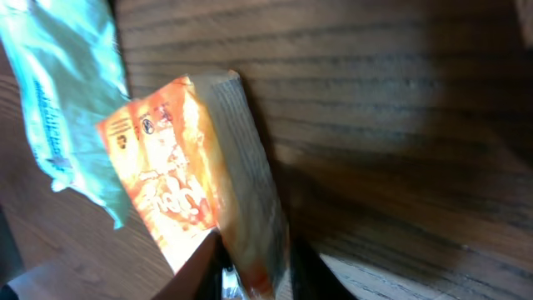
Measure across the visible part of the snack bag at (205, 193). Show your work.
Real span ≈ 4.9 cm
Edge pixels: (141, 216), (270, 172)
Apparent span = √((270 − 141)² + (216 − 172)²) = 136 px
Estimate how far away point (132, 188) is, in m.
0.094
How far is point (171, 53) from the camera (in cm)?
10.5
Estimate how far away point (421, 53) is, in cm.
6.4
